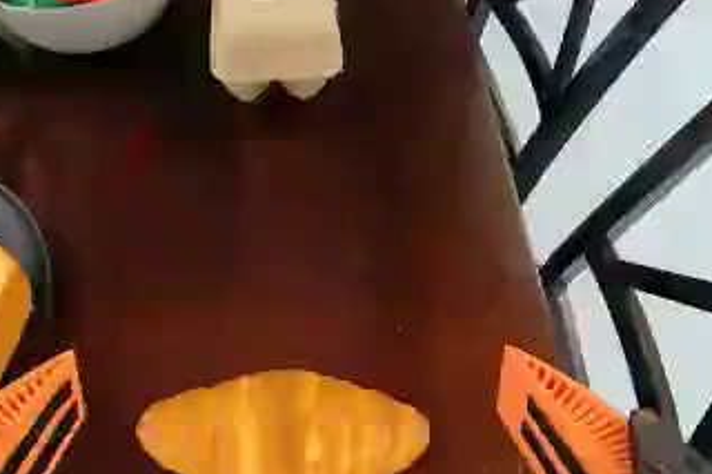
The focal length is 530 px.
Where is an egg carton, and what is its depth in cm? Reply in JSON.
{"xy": [274, 14], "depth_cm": 37.6}
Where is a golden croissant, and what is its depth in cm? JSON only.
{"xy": [283, 441], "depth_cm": 24.5}
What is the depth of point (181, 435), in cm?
25.7
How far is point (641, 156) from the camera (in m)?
1.301
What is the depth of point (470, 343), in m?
0.316
